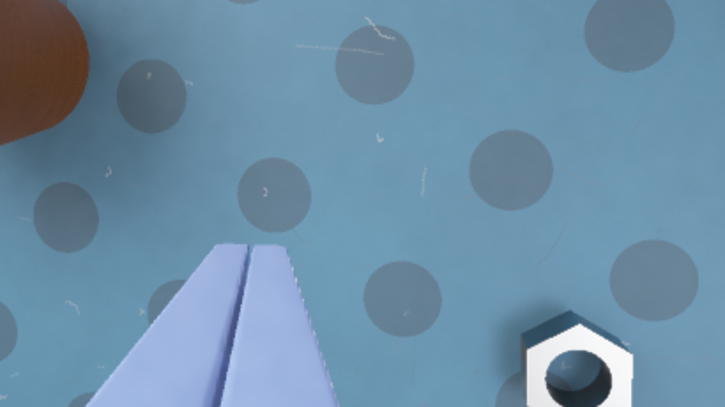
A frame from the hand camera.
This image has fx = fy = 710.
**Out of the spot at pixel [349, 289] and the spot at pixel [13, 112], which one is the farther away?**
spot at pixel [349, 289]

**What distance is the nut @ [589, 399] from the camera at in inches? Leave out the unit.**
9.8

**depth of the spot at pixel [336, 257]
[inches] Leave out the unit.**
10.2

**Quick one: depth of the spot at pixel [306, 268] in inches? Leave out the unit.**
10.3

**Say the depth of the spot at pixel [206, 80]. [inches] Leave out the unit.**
10.0

